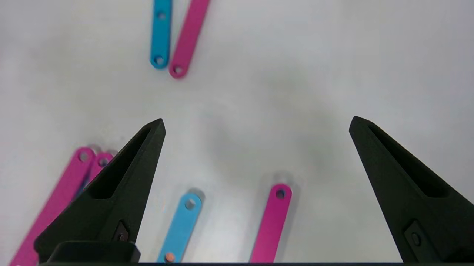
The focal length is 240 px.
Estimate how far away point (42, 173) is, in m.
0.236
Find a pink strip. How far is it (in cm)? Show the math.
Pixel: (274, 218)
Edges: (261, 221), (283, 227)
Size in pixels = sqrt((283 - 261)^2 + (227 - 221)^2) = 23 px
Real size: about 2.0 cm
Depth = focal length * real size / size in pixels = 240 * 2.0 / 23 = 20.9 cm
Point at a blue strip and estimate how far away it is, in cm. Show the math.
Pixel: (158, 30)
Edges: (152, 33), (170, 34)
Size in pixels = sqrt((170 - 152)^2 + (34 - 33)^2) = 18 px
Real size: about 1.9 cm
Depth = focal length * real size / size in pixels = 240 * 1.9 / 18 = 25.3 cm
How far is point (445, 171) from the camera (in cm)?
23.1
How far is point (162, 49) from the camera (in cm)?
24.4
